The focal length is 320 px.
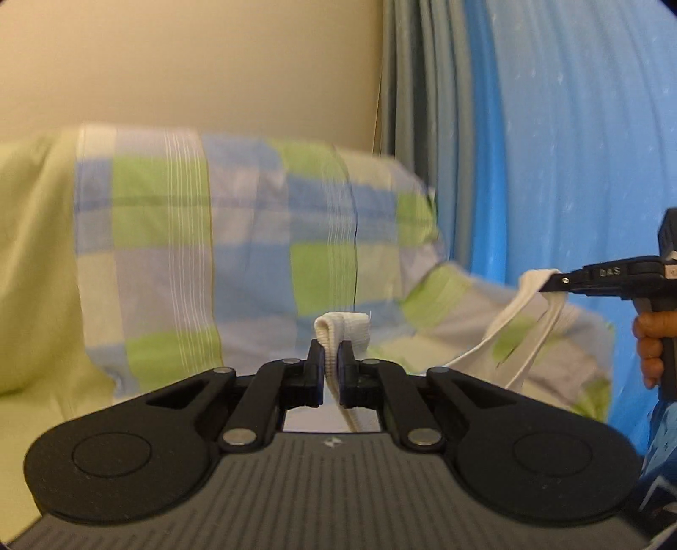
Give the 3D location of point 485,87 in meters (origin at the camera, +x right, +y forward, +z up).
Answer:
(0.430, 0.706, 0.515)

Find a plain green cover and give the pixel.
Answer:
(30,262)

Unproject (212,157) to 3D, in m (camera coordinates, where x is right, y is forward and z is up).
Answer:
(-0.209, 0.494, 0.195)

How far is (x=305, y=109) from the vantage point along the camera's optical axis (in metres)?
0.844

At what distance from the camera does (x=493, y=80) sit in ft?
2.236

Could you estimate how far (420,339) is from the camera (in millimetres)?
727

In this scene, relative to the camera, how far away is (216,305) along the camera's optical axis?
0.503 m

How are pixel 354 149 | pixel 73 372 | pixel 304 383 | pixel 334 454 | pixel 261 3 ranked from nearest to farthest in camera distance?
1. pixel 334 454
2. pixel 304 383
3. pixel 73 372
4. pixel 261 3
5. pixel 354 149

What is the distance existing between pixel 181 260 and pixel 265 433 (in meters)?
0.454

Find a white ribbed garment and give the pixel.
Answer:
(344, 328)

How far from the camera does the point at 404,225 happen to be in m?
0.812

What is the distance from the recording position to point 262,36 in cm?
70.6

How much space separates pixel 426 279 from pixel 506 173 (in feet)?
1.219

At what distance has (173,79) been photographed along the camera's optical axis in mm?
602

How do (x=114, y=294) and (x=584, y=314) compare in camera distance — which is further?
(x=584, y=314)

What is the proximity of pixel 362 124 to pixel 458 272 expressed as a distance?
1.960ft

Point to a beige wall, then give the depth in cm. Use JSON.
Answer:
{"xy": [191, 64], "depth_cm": 61.5}

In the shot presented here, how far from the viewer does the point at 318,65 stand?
2.731ft

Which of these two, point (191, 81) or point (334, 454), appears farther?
point (191, 81)

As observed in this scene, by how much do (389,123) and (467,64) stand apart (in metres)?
0.371
